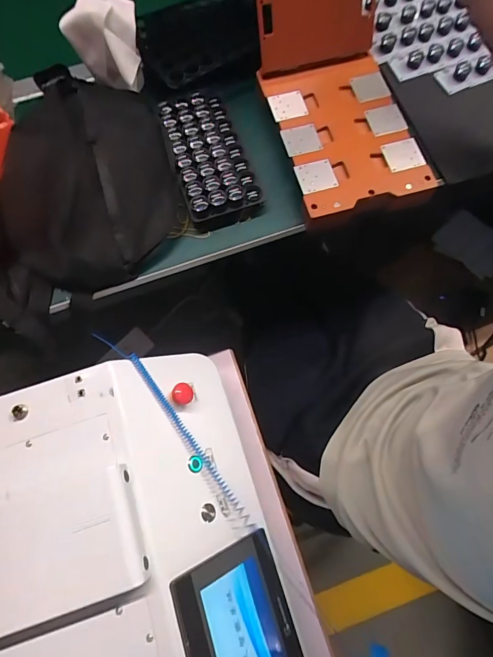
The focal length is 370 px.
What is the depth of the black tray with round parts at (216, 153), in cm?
51.1
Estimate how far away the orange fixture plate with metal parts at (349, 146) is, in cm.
50.9
